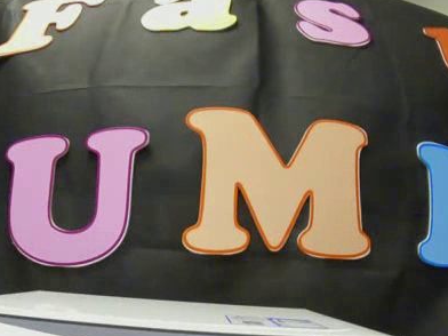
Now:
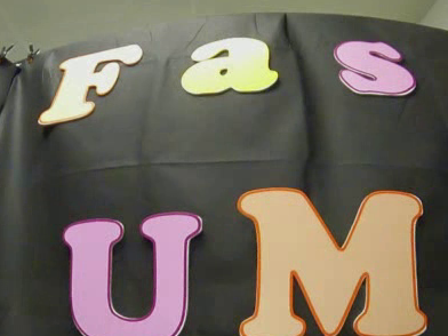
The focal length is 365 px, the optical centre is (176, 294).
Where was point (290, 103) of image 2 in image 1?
[246, 41]
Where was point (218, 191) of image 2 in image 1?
[167, 110]
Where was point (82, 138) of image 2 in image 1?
[37, 65]
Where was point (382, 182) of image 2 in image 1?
[329, 113]
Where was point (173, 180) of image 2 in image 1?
[123, 100]
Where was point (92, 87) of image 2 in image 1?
[52, 24]
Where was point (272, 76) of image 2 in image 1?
[231, 19]
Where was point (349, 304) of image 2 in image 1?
[293, 219]
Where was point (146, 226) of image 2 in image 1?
[92, 140]
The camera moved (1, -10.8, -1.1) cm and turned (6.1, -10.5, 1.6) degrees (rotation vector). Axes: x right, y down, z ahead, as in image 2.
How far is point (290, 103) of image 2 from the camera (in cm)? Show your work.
In image 1: (246, 41)
Lens distortion: too large to triangulate
Estimated depth ≈ 63.0 cm
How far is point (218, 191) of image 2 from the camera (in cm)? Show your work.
In image 1: (167, 110)
Lens distortion: too large to triangulate
Estimated depth ≈ 64.1 cm
